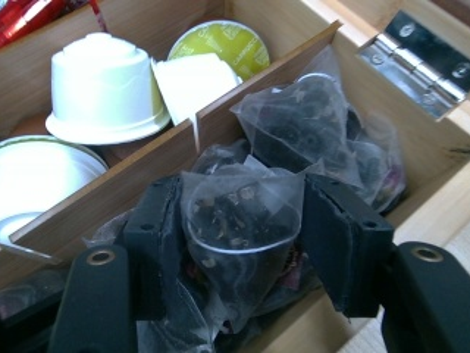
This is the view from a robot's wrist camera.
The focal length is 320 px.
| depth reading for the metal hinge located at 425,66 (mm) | 116 |
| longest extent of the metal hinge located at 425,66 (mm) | 37 |
